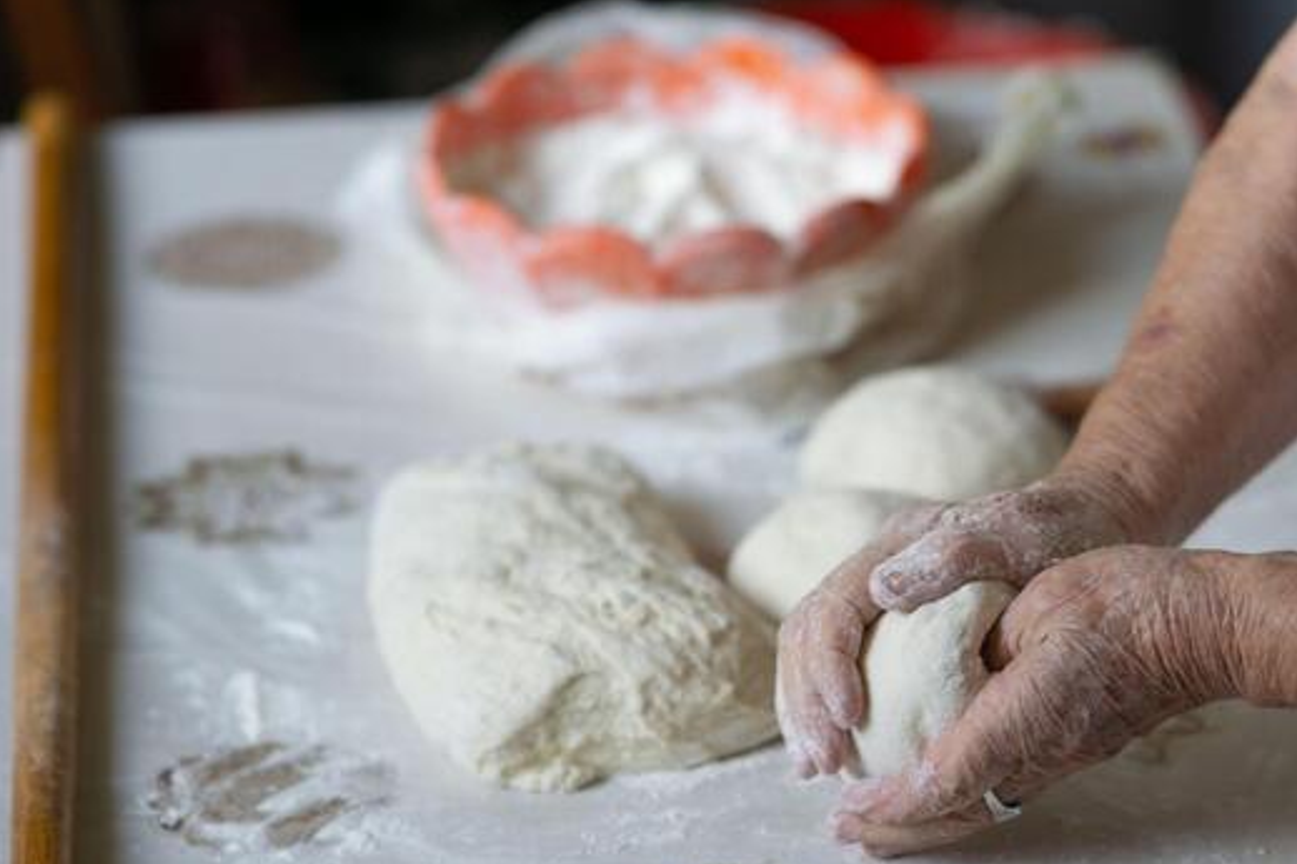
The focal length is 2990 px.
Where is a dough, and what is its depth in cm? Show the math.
Location: (559, 622)
Edges: (379, 517), (769, 737)
Size in the image = sqrt((769 - 379)^2 + (737 - 517)^2) = 448 px
Physical size: about 19.0 cm
Depth = focal length * physical size / size in the image = 2990 * 19.0 / 448 = 126.8 cm
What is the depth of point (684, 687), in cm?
124.3
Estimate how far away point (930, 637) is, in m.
1.145
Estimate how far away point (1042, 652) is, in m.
1.119
